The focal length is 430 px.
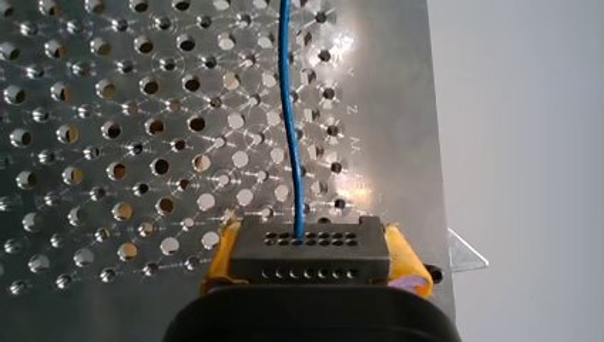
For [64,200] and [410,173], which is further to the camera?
[410,173]

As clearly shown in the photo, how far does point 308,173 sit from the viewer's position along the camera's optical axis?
0.229 meters

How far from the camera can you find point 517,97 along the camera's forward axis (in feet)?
0.886

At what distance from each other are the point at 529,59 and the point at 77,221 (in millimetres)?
275

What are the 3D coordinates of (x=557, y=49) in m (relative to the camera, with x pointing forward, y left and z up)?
(0.274, -0.162, 0.085)

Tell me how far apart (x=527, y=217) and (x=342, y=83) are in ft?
0.495

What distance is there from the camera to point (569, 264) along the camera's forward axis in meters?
0.284

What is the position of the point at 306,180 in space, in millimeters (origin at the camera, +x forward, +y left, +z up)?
(229, -2, 1)

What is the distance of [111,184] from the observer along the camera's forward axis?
210 mm

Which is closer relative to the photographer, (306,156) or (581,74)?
(306,156)

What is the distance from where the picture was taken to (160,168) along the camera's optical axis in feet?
0.706

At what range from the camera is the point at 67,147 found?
20.6cm

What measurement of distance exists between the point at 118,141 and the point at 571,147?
274mm

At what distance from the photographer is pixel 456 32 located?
0.258m

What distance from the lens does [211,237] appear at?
220 millimetres

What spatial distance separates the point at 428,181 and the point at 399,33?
8.4 centimetres

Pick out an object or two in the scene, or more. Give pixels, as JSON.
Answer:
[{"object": "blue cable", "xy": [289, 128]}, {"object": "black connector", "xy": [306, 247]}]
